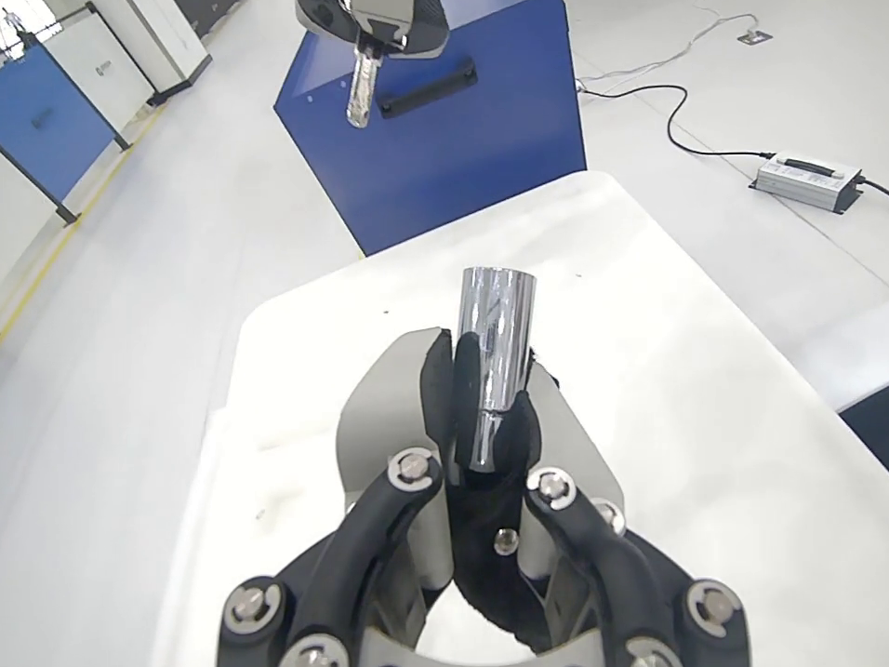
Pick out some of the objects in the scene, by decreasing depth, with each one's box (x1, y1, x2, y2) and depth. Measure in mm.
- white partition panel: [45, 15, 153, 131]; 3956 mm
- silver power adapter: [750, 153, 862, 214]; 1248 mm

